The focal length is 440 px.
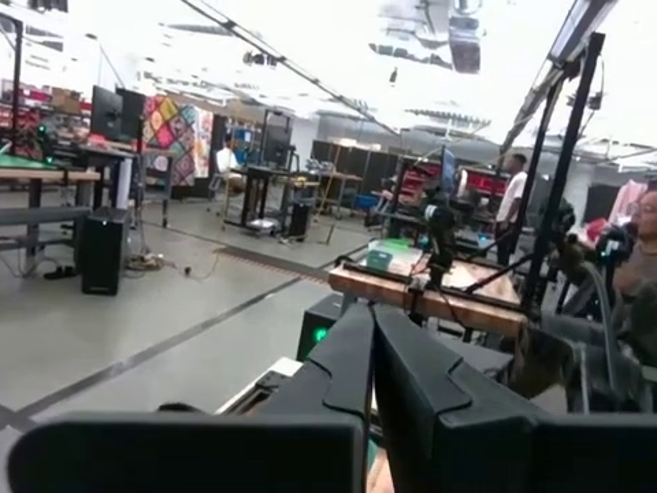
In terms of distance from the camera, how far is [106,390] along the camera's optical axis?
221.7 cm

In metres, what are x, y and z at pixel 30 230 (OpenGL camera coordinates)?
(-2.406, 0.127, -3.593)

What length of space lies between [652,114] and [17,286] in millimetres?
6132

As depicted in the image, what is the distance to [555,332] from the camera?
1.330 ft

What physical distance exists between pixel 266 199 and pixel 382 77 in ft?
7.406

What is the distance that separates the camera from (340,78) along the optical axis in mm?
5878

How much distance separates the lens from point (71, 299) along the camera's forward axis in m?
3.228

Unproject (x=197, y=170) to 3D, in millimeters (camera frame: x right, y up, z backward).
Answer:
(-1834, 1066, -6260)

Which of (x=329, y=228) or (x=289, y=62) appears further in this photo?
(x=329, y=228)

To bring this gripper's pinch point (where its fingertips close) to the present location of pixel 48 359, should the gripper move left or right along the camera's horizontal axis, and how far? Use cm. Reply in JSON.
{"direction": "left", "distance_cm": 153.1}

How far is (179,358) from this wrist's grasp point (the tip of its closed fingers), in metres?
2.809

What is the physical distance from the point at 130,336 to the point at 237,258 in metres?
2.261

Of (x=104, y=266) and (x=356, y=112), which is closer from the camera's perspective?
(x=104, y=266)

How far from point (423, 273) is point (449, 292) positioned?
7.13 inches

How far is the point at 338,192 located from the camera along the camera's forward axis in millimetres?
6120

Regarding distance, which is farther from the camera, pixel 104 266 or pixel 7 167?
pixel 104 266

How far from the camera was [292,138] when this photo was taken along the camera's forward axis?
243.06 inches

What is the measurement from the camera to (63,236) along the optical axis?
12.457 feet

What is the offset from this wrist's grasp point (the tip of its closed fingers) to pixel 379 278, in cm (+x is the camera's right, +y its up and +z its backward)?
(20.6, -11.6, -176.8)

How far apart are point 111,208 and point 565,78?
3.402 m

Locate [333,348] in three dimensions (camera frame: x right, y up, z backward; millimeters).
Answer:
(1, -18, -79)

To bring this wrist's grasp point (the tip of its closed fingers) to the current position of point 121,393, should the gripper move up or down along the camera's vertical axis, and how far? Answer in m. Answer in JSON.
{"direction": "down", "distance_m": 0.721}

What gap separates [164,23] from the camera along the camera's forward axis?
5.571 m

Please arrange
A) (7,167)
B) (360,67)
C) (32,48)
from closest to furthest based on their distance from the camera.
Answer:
(7,167)
(32,48)
(360,67)

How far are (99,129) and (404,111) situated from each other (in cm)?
352.6

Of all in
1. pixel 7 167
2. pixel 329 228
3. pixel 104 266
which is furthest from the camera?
pixel 329 228

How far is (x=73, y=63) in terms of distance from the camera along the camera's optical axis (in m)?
5.130
